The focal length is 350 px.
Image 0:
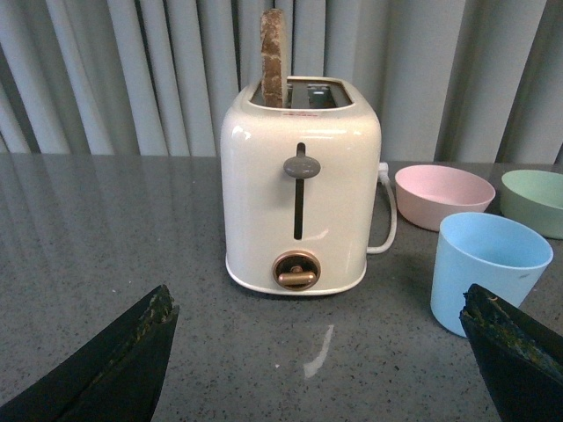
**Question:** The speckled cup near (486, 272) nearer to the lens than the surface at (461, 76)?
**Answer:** Yes.

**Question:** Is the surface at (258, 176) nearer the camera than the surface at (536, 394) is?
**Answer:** No.

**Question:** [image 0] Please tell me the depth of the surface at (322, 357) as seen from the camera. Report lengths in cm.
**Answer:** 26.3 cm.

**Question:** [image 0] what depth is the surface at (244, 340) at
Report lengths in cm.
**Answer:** 27.6 cm.

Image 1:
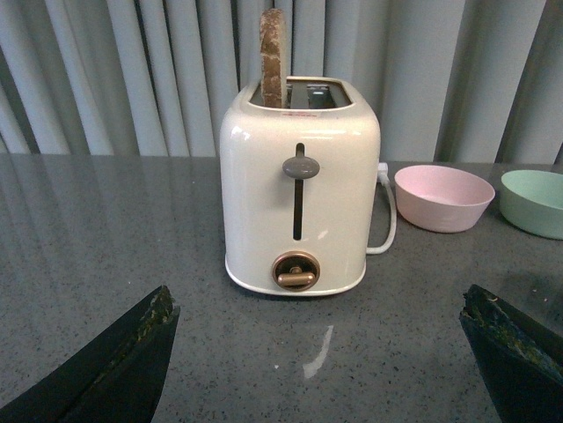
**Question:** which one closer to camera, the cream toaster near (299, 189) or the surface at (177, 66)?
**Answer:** The cream toaster near (299, 189).

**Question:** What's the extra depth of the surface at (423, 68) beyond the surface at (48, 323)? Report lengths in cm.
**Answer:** 25.2 cm.

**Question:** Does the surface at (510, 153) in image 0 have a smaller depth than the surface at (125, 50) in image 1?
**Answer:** No.

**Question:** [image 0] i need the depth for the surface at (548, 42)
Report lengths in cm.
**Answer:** 53.2 cm.

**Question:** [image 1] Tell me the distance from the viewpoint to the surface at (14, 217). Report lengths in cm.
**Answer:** 44.5 cm.

